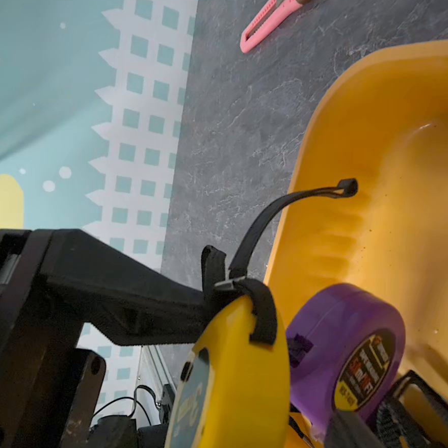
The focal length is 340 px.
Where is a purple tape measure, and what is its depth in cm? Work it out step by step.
Position in the image: (346, 333)
Opposite edges: (304, 416), (374, 296)
Span in pixels = √((374 - 304)² + (416 - 296)²) = 139 px
True span ≈ 6.3 cm
Depth = focal length × true span / span in pixels = 340 × 6.3 / 139 = 15.4 cm
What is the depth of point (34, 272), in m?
0.13
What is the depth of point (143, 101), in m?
0.68
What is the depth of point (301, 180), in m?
0.23
